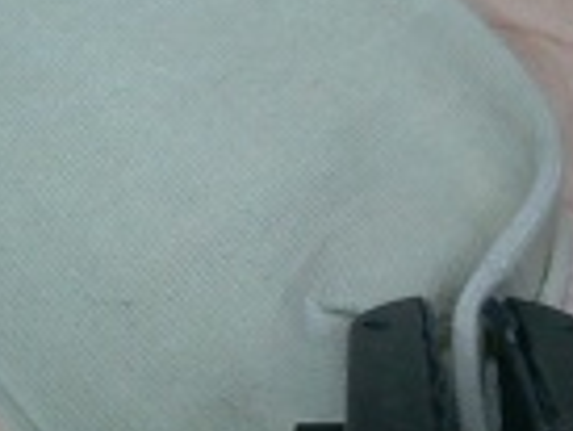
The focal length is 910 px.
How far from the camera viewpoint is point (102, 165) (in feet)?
0.37

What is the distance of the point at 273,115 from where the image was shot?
0.11m

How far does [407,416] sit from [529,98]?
5.2 centimetres

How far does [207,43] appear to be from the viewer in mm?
115

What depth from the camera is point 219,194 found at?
0.11 meters

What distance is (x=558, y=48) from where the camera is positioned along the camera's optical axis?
0.12m

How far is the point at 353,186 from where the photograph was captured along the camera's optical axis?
0.10 m

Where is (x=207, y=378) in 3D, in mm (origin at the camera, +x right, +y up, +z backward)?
(-8, -18, -98)

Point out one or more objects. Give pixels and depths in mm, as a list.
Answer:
- sock [85,69]: 119 mm

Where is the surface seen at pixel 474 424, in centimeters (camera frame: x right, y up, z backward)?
(1.9, -2.1, -8.8)

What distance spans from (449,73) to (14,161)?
6.2 cm

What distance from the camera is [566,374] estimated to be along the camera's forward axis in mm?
79

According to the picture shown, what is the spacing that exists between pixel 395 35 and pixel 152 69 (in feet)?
0.10

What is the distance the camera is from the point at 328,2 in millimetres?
114
